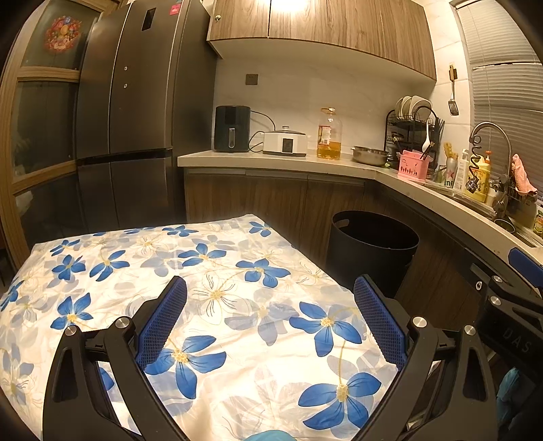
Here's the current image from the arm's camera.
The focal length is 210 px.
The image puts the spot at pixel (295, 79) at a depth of 124.5 cm.
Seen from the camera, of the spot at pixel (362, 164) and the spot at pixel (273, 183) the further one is the spot at pixel (362, 164).
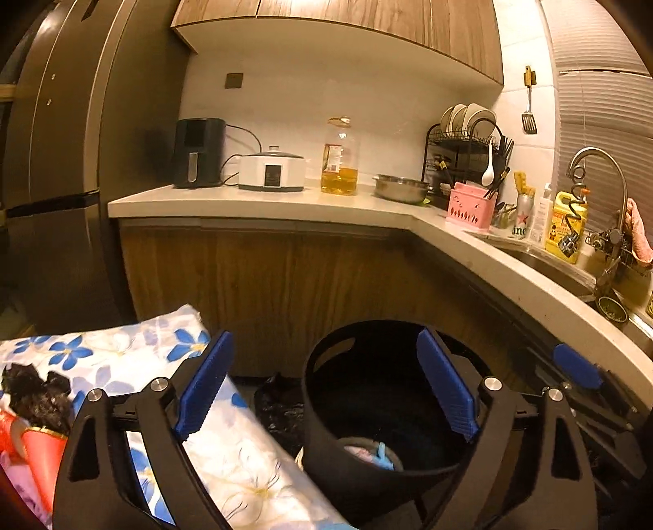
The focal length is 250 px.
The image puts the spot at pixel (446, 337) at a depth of 30.5 cm.
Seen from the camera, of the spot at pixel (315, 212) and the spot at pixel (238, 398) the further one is the spot at pixel (315, 212).
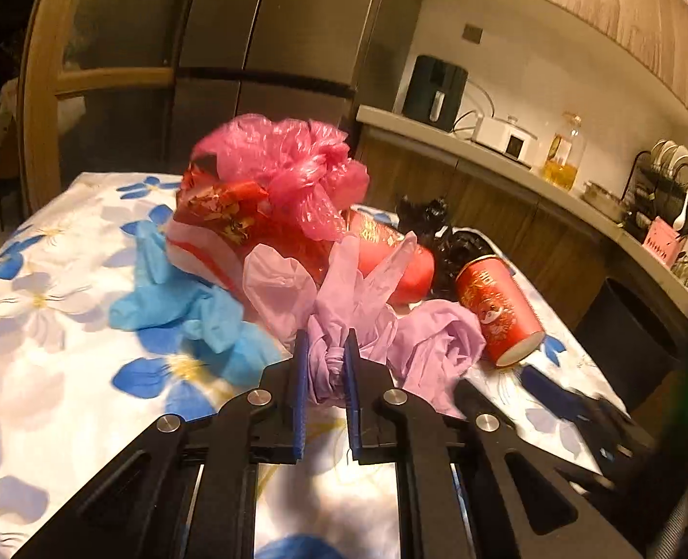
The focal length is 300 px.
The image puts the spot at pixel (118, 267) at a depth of 19.8 cm.
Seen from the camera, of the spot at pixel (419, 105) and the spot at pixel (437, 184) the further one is the spot at pixel (419, 105).
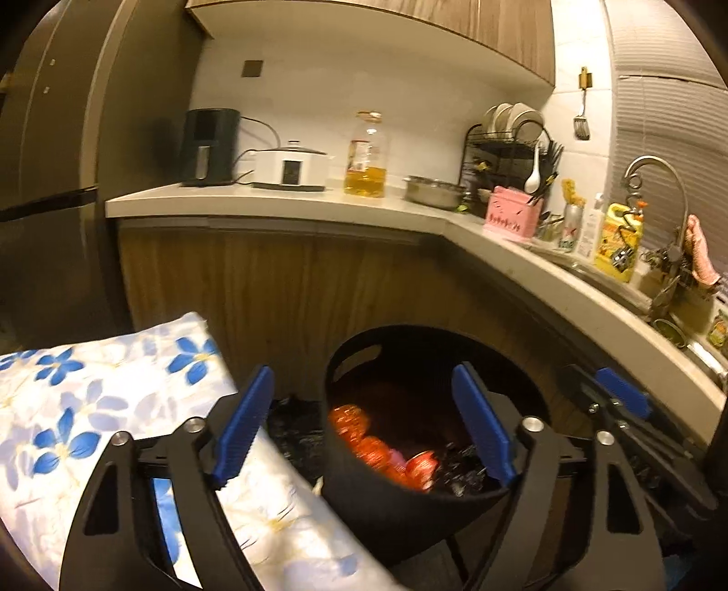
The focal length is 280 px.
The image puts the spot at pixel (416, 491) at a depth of 14.0 cm.
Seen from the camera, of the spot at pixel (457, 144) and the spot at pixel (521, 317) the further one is the spot at pixel (457, 144).
